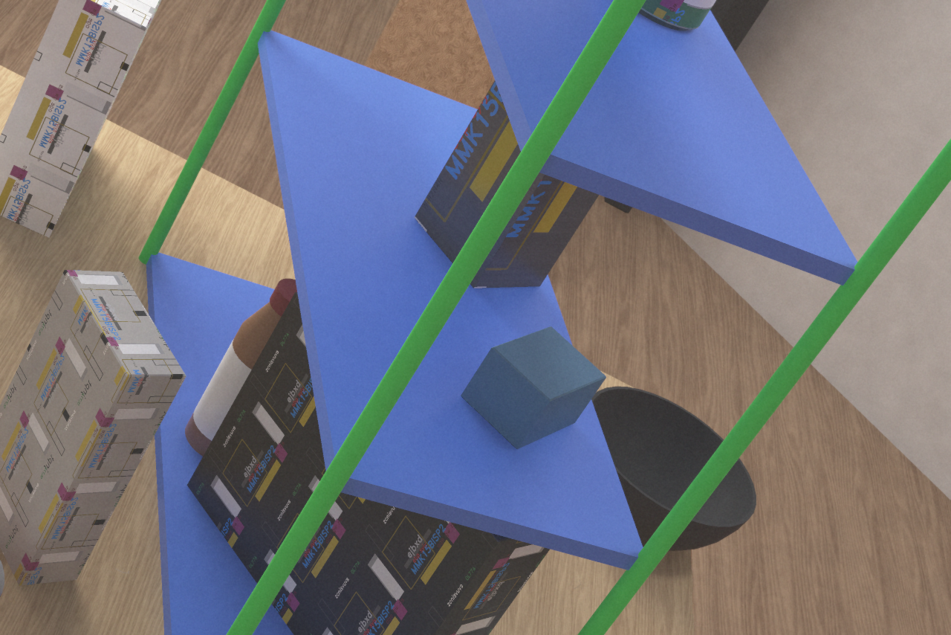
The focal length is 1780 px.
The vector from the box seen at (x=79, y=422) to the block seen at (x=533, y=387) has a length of 25.7 cm.
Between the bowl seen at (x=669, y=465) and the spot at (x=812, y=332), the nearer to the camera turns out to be the spot at (x=812, y=332).
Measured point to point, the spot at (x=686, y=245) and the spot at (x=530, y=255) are 309.1 cm apart.
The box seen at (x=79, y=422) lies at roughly 100.4 cm from the camera.
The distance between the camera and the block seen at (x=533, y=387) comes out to 99.3 cm.
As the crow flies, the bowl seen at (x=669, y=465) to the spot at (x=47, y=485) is 61.2 cm.
